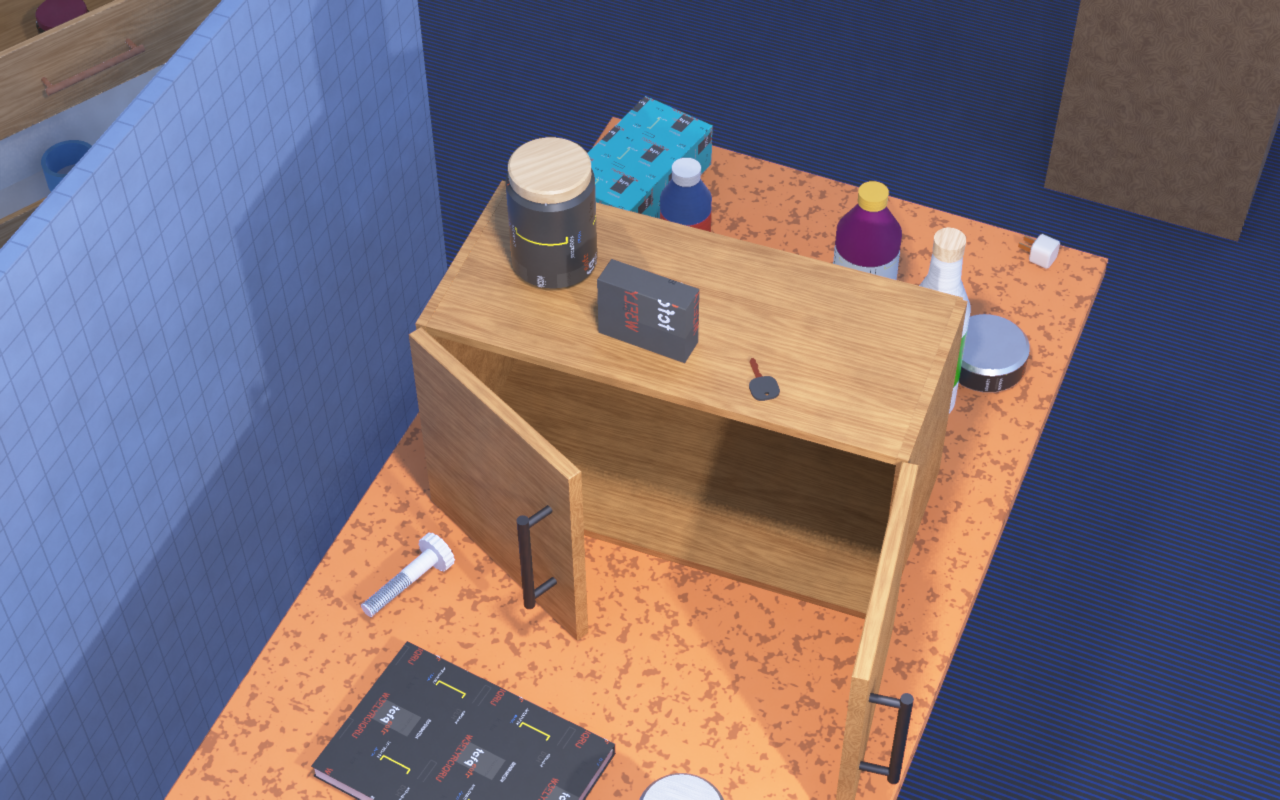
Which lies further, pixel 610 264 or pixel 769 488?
pixel 769 488

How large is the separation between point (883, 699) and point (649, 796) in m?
0.208

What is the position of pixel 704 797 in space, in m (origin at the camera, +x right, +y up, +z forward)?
(0.053, -0.326, 1.684)

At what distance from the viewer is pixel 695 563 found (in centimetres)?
196.2

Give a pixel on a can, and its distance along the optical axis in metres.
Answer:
[993, 354], 2.099 metres

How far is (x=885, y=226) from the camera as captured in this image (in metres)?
2.058

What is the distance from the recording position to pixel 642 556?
197.9cm

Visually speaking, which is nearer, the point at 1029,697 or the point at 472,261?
the point at 472,261

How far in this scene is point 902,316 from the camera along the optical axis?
184.7cm

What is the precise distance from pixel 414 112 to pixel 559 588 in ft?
2.721

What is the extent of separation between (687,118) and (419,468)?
1.748ft

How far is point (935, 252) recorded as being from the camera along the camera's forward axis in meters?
1.935

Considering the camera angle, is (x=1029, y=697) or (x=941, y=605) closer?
(x=941, y=605)

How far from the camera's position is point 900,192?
11.924ft

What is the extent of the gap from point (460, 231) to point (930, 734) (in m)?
1.249

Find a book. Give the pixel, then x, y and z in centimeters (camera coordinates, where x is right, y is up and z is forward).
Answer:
(457, 740), at (-16.2, -30.3, 182.6)

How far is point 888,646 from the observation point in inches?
74.38

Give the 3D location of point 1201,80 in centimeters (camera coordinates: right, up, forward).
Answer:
(91.3, 51.9, 333.5)

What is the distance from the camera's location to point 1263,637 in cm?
301.7
